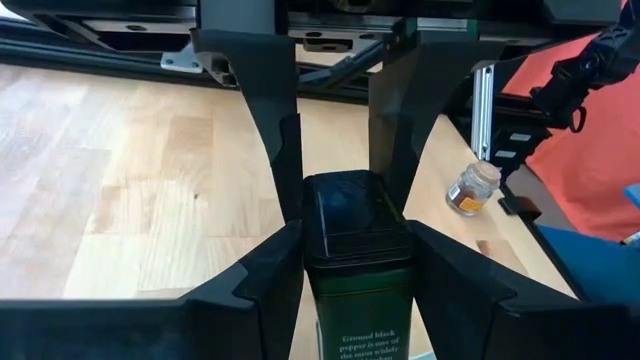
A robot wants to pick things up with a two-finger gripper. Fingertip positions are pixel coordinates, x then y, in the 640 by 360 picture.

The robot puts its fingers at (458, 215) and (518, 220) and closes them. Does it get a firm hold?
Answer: No

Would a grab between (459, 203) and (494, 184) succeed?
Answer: Yes

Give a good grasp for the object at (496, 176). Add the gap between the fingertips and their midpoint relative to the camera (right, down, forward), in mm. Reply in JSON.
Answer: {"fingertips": [[450, 173], [495, 206]], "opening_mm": 61, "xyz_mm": [174, 8, 376]}

